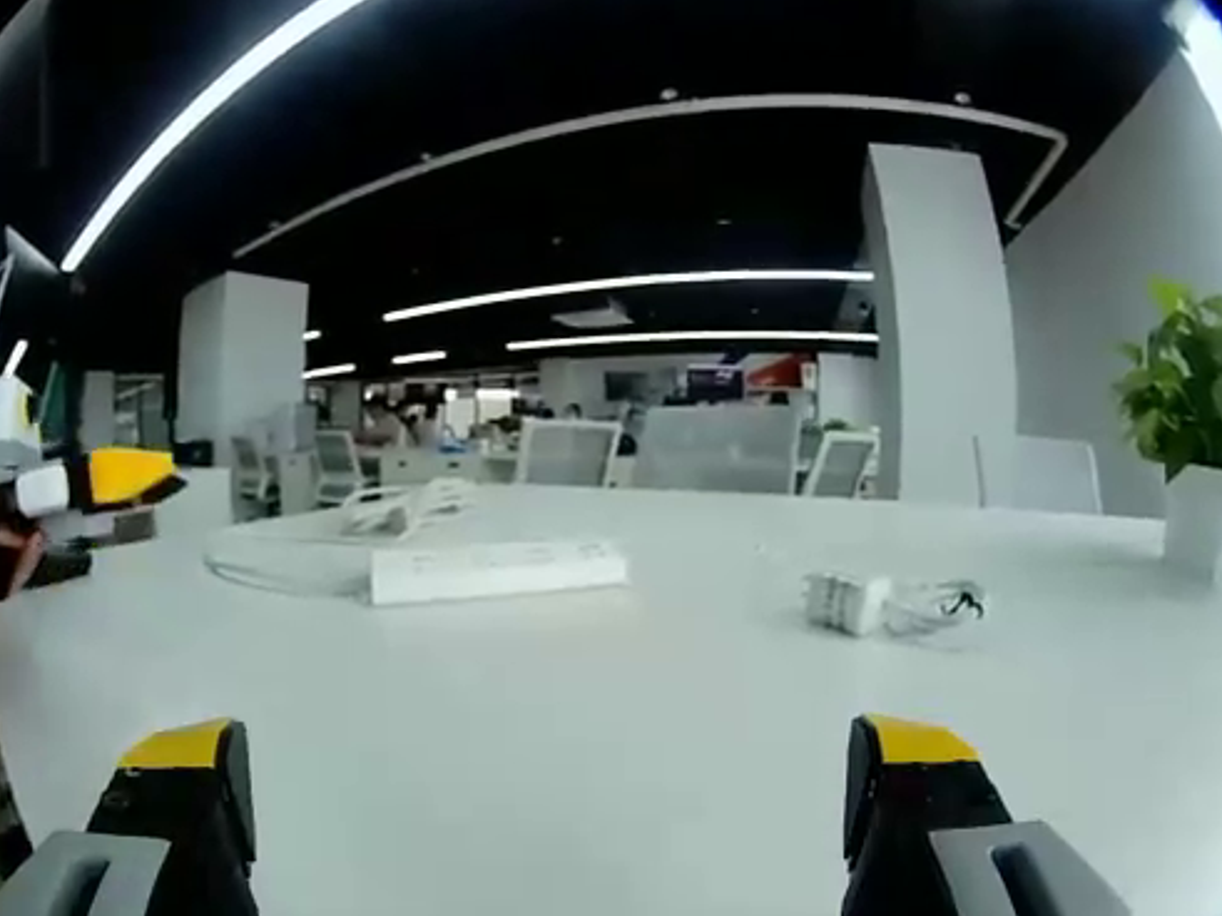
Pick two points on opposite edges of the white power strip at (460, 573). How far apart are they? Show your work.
Actual span ≈ 20.6 cm
Edges: (371, 577), (627, 566)
Span in the image = √((627 - 371)² + (577 - 566)²) = 256 px
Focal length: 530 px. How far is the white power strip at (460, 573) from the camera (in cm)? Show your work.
Distance = focal length × actual span / span in the image = 530 × 20.6 / 256 = 42.6 cm
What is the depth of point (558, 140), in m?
2.69
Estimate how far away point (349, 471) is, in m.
3.42
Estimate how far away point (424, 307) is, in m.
4.65
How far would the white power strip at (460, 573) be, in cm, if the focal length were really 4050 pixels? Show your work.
Distance = focal length × actual span / span in the image = 4050 × 20.6 / 256 = 325.9 cm
